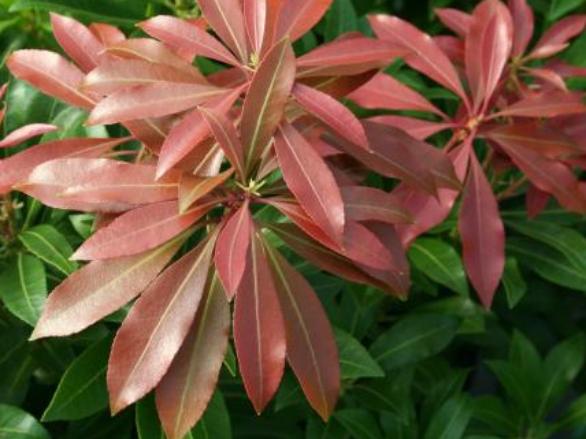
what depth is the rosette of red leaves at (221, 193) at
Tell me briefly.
Estimated at 0.573 m.
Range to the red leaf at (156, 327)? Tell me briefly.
0.556 m, roughly.
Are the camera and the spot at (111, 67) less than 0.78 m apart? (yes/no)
Yes.
